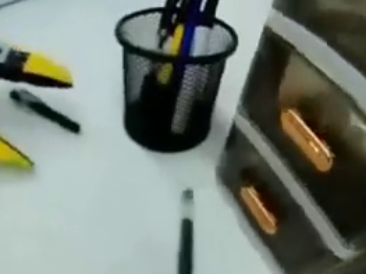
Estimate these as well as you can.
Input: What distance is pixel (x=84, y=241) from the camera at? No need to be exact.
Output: About 0.19 m
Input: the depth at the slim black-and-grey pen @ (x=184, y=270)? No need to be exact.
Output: About 0.18 m
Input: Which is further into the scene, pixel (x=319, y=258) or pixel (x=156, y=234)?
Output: Pixel (x=156, y=234)
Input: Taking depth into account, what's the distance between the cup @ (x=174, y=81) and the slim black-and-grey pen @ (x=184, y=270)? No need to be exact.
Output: About 0.13 m
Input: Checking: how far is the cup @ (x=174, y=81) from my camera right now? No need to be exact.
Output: About 0.20 m
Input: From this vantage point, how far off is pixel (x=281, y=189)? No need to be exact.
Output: About 0.16 m
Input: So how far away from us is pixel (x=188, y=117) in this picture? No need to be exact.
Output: About 0.23 m
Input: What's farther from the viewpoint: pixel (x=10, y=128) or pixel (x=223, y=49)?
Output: Pixel (x=10, y=128)
